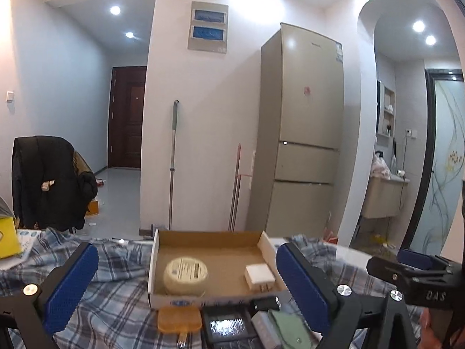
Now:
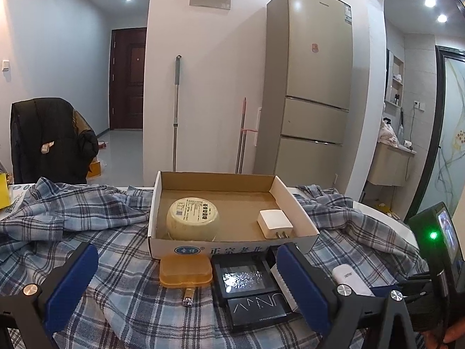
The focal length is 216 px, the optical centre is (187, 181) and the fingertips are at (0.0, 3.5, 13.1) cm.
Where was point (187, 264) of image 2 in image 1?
[181, 314]
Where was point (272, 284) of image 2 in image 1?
[251, 331]
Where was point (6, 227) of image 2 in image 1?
[22, 277]
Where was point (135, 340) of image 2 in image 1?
out of view
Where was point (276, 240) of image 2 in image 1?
[258, 294]
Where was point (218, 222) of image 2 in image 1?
[207, 280]
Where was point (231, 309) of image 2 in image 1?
out of view
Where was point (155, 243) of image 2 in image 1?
[153, 297]
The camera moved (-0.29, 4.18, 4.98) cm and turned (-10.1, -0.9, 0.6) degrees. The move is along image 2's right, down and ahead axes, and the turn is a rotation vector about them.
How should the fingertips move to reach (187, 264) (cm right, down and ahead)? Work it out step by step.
In image 1: (181, 314)
Lens distortion: too large to triangulate
Depth by eye ≈ 23.6 cm
Right of the camera ≈ 0.0 cm
Down from the camera ≈ 9.6 cm
From the fingertips = (right, down, depth) - fingertips = (0.0, 9.6, 23.6) - (0.0, 3.5, 13.1) = (0.0, 6.1, 10.5) cm
Between the fingers? no
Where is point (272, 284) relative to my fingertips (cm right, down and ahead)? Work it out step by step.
In image 1: (251, 331)
Lens distortion: too large to triangulate
Depth by eye ≈ 21.4 cm
Right of the camera ≈ 9.7 cm
Down from the camera ≈ 11.8 cm
From the fingertips = (right, down, depth) - fingertips = (9.7, 11.8, 21.4) - (0.0, 3.5, 13.1) = (9.7, 8.3, 8.3) cm
Between the fingers? no
